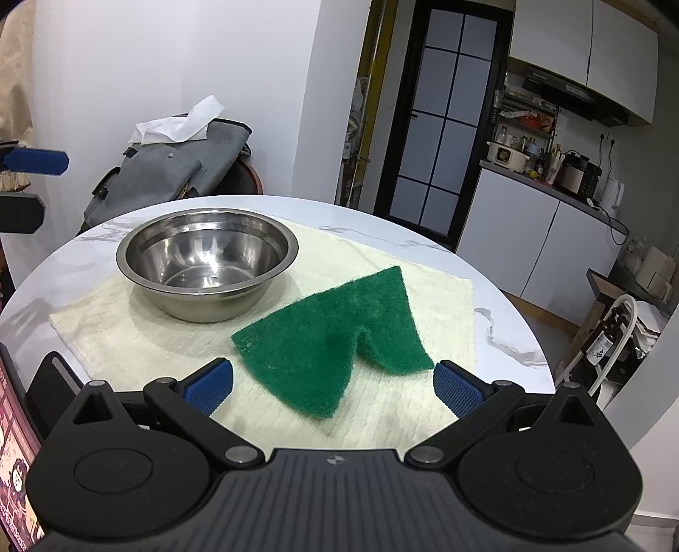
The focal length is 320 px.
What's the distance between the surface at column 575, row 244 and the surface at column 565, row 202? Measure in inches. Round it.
10
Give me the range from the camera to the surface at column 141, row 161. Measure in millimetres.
592
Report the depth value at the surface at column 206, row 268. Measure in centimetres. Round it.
30
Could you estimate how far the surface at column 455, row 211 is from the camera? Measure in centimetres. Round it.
215
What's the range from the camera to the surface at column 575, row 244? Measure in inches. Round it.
54
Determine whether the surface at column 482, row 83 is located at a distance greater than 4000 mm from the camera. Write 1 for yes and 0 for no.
0
